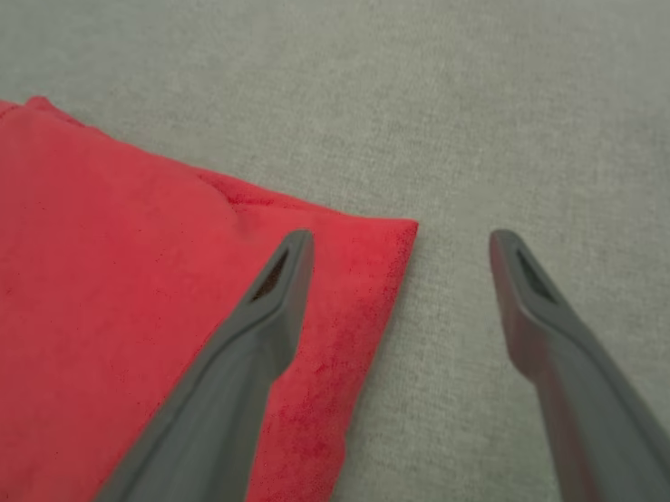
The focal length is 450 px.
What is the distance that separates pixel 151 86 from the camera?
0.27 meters

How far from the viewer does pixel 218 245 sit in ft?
0.60

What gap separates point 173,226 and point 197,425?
13.0 centimetres

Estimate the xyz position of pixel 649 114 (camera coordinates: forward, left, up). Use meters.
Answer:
(0.224, -0.178, 0.077)

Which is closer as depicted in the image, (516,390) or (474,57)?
(516,390)

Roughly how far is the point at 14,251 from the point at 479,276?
189mm

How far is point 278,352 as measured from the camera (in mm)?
87

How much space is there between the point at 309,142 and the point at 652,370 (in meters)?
0.19

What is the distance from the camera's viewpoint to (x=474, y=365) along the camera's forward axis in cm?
17.3

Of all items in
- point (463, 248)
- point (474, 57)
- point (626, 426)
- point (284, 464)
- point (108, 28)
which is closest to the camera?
point (626, 426)

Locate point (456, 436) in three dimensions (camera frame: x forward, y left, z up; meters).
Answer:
(0.165, -0.045, -0.069)

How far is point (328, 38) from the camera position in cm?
28.1

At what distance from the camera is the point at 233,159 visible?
234 mm

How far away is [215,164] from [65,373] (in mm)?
113

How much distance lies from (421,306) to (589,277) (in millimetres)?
75

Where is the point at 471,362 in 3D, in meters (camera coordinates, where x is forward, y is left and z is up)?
(0.174, -0.054, -0.044)

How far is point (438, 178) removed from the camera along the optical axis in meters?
0.21

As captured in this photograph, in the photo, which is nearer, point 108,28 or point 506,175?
point 506,175

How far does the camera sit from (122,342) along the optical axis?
0.565 ft

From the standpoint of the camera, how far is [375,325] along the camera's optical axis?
0.586 ft

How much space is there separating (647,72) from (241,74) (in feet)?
0.82

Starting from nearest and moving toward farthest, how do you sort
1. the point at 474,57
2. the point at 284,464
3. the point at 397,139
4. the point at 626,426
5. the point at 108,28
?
1. the point at 626,426
2. the point at 284,464
3. the point at 397,139
4. the point at 474,57
5. the point at 108,28

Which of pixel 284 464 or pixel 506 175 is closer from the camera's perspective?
pixel 284 464
